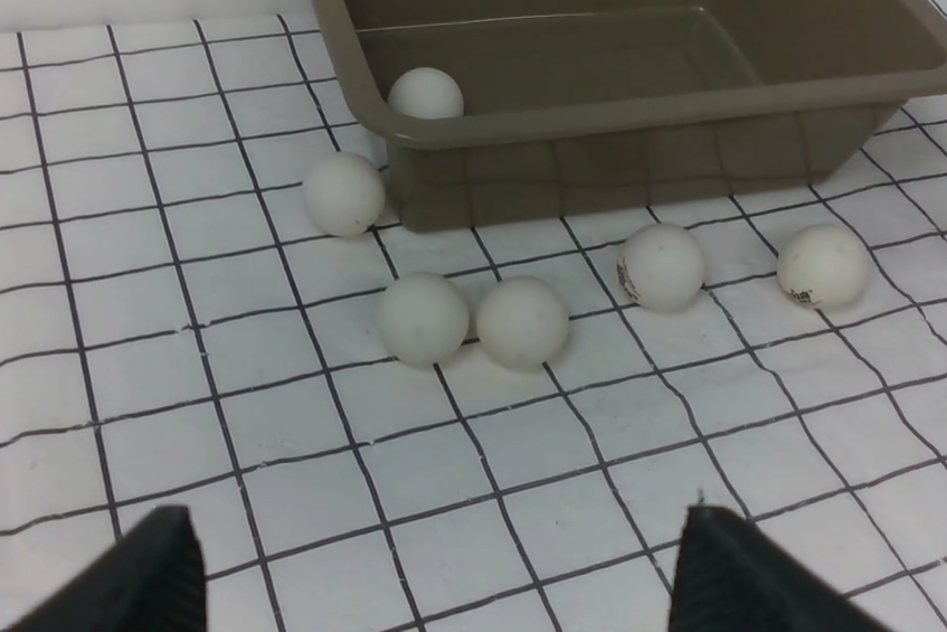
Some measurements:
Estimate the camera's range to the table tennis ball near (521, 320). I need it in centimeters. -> approximately 43.1 centimeters
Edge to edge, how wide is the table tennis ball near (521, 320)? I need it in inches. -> approximately 1.6 inches
